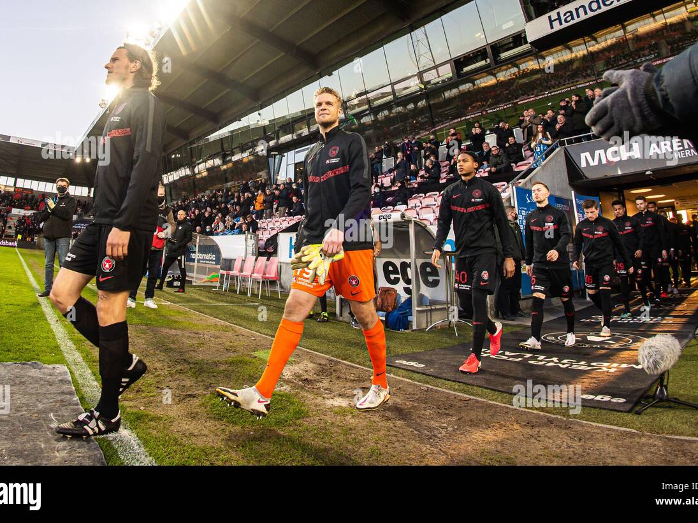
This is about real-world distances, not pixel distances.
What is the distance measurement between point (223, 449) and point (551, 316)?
783 cm

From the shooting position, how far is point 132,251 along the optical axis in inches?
85.5

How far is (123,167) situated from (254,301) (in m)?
8.28

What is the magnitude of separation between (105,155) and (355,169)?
1.52 m

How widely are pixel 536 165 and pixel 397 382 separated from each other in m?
10.4

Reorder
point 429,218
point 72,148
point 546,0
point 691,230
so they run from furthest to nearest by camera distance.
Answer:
point 72,148, point 546,0, point 691,230, point 429,218

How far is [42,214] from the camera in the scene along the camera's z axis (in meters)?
7.20

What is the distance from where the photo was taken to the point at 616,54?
15.4 metres

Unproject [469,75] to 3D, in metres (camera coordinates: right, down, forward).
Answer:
(5.78, -8.89, 18.43)

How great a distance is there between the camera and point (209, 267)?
1509 centimetres

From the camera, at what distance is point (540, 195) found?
5299 mm

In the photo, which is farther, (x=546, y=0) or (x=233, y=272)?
(x=546, y=0)

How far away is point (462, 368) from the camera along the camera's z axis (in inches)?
154

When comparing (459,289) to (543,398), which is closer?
(543,398)

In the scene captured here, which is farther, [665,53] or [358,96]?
[358,96]

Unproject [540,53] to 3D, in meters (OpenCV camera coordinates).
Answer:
(8.39, -9.09, 16.80)

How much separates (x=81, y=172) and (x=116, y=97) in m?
55.4

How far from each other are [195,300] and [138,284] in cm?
744

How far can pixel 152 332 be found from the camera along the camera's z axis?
4938 millimetres

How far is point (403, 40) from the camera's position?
19.6 metres

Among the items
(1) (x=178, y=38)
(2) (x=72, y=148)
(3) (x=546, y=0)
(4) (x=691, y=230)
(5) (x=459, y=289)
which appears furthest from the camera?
(2) (x=72, y=148)

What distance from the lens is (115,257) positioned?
2.08 meters

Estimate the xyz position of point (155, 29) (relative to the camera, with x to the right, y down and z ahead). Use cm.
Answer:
(-982, -1182, 2009)
